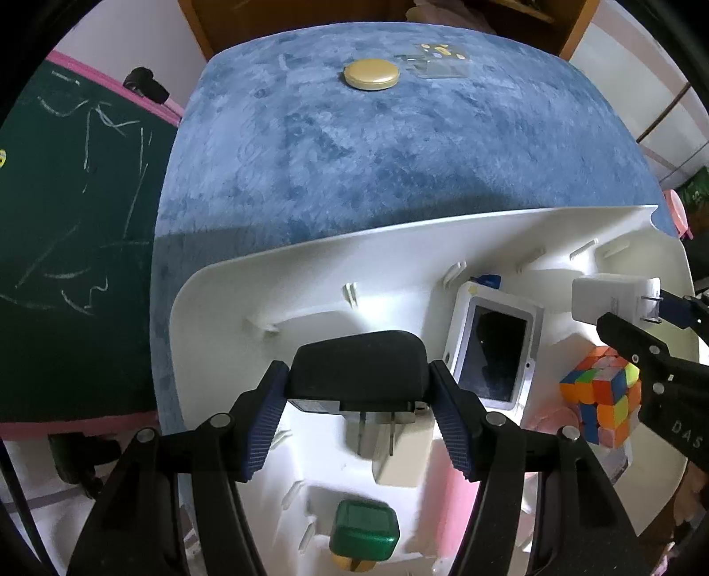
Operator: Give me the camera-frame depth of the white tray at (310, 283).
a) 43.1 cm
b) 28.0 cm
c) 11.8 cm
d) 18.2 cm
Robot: c)
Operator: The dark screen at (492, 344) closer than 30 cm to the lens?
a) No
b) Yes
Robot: b)
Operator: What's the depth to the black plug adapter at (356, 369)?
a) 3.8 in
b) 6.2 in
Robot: a)
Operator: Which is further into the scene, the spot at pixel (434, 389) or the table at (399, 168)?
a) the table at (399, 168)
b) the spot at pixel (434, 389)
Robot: a)
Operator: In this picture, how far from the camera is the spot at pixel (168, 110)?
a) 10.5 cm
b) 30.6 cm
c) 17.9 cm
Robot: b)
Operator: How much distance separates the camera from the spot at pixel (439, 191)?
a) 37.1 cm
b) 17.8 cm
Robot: b)
